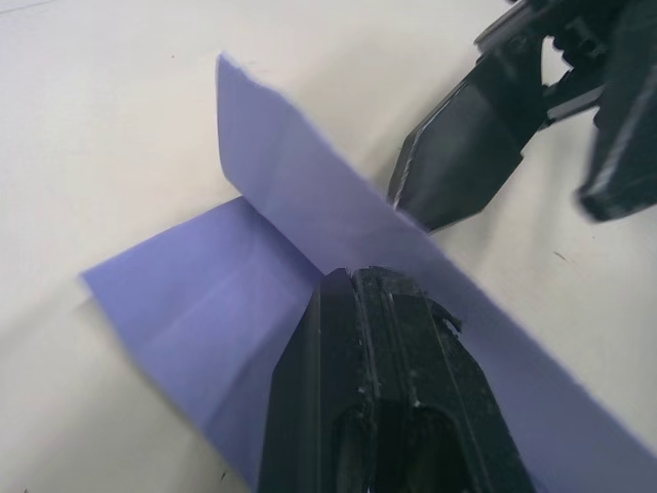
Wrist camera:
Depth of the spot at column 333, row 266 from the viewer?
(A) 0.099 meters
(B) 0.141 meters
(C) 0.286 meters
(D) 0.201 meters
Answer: (A)
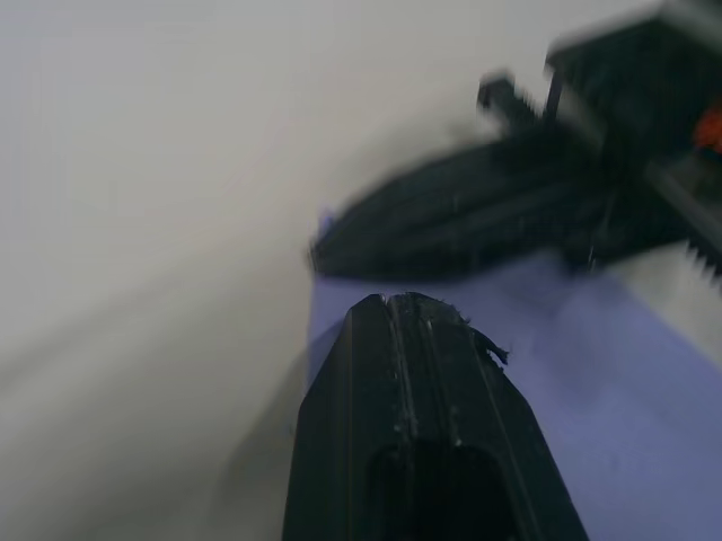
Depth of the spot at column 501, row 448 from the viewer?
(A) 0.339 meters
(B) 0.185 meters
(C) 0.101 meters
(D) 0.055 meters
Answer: (D)
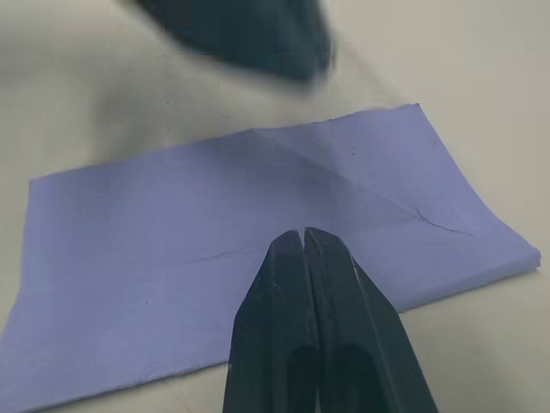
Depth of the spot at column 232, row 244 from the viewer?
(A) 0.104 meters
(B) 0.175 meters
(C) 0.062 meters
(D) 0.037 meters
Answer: (A)
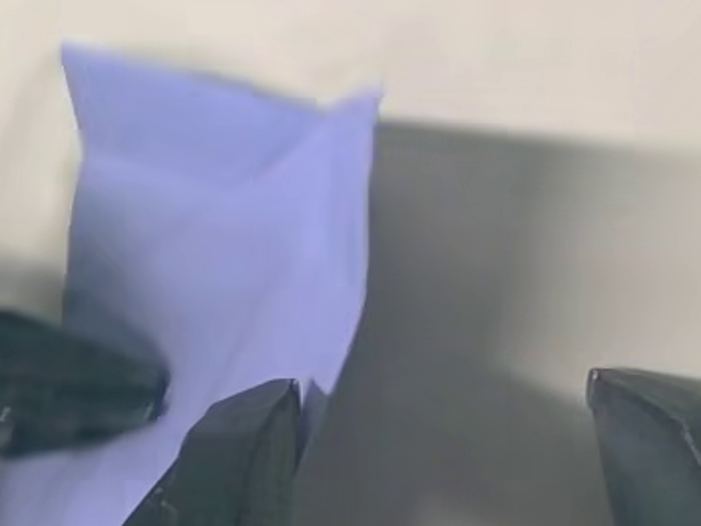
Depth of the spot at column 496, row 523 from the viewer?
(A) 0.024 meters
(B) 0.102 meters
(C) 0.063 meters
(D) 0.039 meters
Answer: (B)
